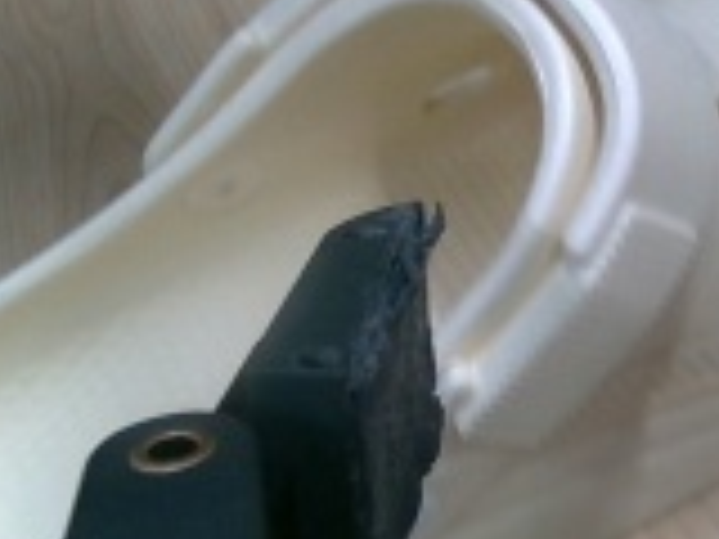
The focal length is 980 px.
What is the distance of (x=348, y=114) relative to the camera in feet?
0.570

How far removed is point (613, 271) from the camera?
0.388 feet

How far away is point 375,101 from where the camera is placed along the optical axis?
0.172 meters

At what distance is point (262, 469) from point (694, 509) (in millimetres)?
130

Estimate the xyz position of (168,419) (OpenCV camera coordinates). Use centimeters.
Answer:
(-1.3, 1.1, 7.5)

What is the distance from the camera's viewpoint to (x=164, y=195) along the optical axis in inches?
7.16

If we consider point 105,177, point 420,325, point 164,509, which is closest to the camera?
point 164,509

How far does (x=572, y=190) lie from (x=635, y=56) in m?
0.020

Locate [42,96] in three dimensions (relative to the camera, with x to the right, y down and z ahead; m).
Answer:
(-0.091, -0.051, 0.308)

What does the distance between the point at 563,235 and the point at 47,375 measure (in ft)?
0.332

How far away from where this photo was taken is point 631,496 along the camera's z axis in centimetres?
17.4

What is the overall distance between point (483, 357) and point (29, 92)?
0.740 feet

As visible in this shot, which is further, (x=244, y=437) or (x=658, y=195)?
(x=658, y=195)

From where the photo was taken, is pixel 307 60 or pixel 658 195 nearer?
pixel 658 195

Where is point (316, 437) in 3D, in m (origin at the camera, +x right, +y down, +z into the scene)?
(-0.003, 0.012, 0.074)

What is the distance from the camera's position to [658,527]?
0.181 m

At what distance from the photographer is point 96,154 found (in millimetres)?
286

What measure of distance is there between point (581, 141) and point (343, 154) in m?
0.066

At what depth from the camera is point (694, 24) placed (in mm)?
158

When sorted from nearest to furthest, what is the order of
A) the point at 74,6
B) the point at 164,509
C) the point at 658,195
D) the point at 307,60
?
the point at 164,509 → the point at 658,195 → the point at 307,60 → the point at 74,6

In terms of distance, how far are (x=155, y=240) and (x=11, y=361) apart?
1.21 inches

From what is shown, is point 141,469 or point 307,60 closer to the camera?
point 141,469

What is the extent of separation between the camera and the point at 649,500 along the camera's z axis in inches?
6.92
